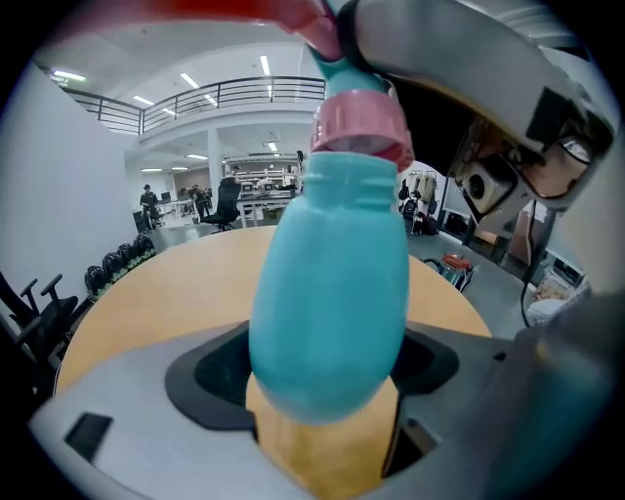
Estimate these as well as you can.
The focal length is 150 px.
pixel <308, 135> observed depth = 345.5 centimeters
